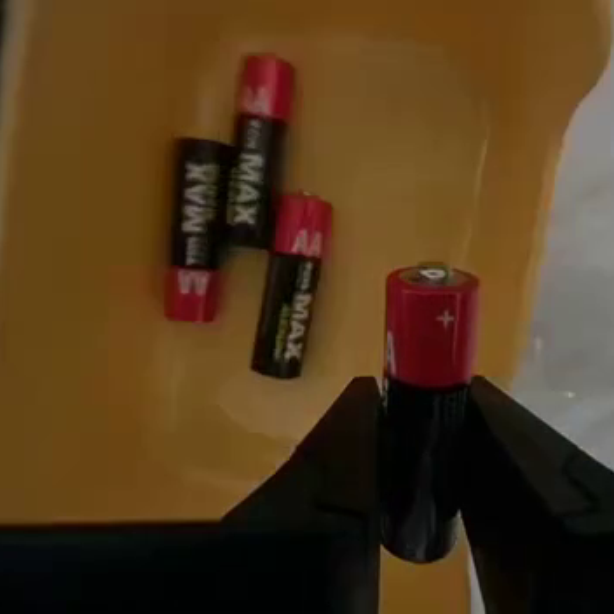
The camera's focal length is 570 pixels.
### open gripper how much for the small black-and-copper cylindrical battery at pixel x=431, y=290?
1.3cm

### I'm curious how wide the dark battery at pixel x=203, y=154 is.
1.4cm

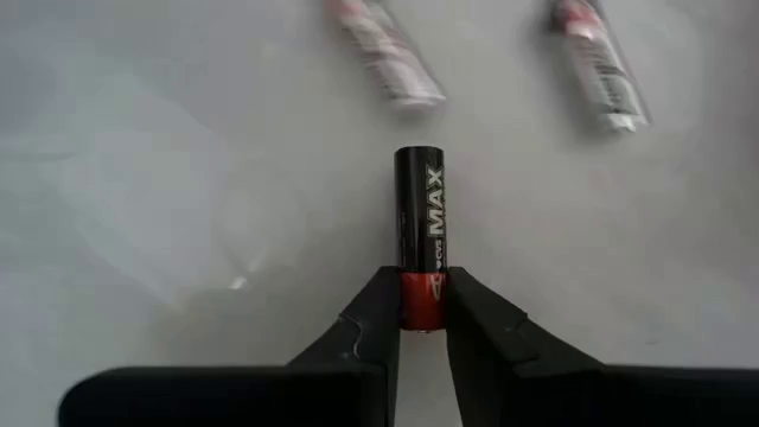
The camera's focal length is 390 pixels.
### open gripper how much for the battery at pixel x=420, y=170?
1.2cm

